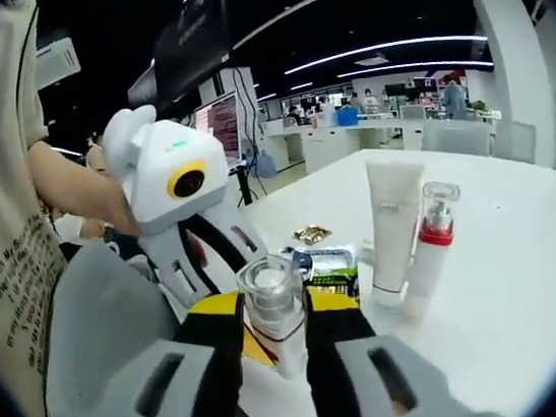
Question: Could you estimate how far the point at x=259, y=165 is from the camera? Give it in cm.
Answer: That's 371.3 cm.

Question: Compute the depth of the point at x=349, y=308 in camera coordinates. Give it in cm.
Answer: That's 8.3 cm.

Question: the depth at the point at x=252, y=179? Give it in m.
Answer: Roughly 3.793 m.

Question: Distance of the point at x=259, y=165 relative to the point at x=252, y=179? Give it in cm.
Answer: That's roughly 28.8 cm.

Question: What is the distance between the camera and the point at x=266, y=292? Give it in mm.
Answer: Maybe 96 mm.

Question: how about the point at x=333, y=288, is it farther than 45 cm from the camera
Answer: no

